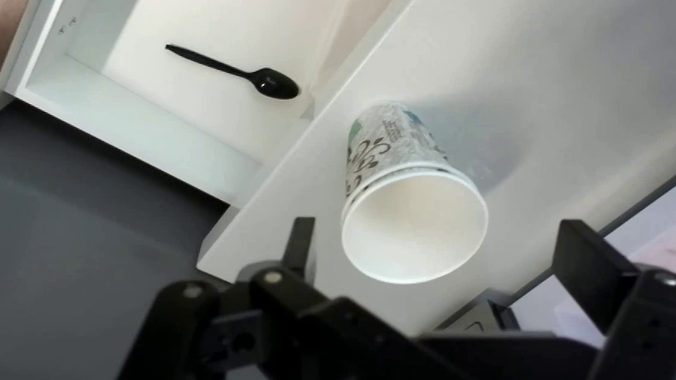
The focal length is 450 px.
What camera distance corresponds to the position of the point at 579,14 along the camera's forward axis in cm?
32.0

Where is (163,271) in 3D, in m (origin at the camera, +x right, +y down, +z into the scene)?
(-0.164, 0.076, 0.425)

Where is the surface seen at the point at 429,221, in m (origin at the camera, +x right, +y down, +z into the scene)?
(0.060, 0.021, 0.291)

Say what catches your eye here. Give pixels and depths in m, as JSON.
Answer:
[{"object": "top cup", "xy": [393, 144], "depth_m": 0.276}]

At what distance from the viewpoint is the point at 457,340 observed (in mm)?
94

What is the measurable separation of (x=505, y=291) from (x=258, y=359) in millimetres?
428

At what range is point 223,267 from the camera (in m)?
0.445

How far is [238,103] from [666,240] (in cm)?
44.3

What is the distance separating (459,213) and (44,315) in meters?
0.310

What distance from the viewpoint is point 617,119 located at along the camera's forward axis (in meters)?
0.372

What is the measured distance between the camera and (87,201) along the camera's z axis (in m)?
0.422

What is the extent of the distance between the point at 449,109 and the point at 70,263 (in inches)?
13.22

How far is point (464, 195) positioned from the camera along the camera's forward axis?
0.858 feet

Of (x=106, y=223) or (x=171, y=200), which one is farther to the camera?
(x=171, y=200)

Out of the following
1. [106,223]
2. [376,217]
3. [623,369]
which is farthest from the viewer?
[106,223]

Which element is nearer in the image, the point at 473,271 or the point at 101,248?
the point at 101,248

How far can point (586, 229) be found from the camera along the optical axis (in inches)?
5.66

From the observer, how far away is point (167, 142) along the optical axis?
47.0cm
